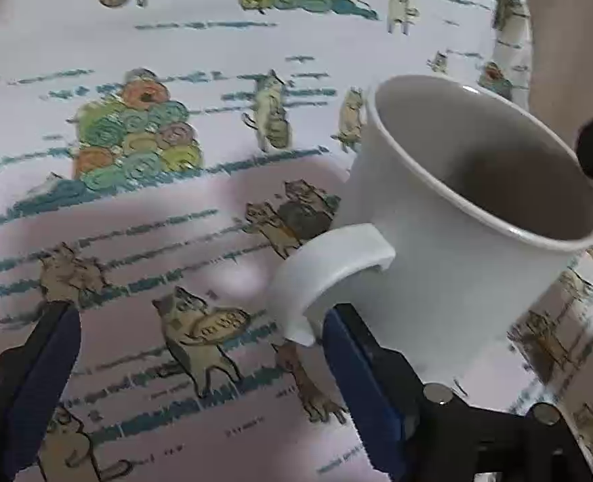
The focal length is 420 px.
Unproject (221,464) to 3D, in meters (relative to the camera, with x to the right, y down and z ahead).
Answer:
(-0.022, 0.081, 0.134)

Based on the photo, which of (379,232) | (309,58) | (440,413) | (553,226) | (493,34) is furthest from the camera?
(493,34)

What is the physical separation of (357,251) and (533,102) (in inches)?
16.17

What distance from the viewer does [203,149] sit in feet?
0.774

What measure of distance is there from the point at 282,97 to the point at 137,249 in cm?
13.5

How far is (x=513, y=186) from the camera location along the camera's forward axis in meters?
0.140

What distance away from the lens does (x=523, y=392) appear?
183 millimetres

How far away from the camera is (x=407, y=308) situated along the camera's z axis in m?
0.107

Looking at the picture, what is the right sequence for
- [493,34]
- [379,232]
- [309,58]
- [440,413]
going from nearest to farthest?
[440,413] → [379,232] → [309,58] → [493,34]

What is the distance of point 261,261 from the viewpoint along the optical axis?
8.01 inches

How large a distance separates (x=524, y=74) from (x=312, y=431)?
0.417 meters

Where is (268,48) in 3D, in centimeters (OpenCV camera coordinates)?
(-1.3, -11.4, 23.0)

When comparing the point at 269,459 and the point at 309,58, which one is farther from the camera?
the point at 309,58

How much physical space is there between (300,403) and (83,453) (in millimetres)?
85

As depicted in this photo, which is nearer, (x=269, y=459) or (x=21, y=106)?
(x=269, y=459)

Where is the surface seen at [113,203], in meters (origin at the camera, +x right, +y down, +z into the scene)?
(-0.095, -0.019, 0.201)

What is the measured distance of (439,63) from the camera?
311mm

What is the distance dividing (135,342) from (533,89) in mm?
446

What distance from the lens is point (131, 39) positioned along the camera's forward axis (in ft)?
0.593

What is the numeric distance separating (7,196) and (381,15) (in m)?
0.265

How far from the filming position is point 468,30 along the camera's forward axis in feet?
1.052

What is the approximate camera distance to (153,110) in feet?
0.695
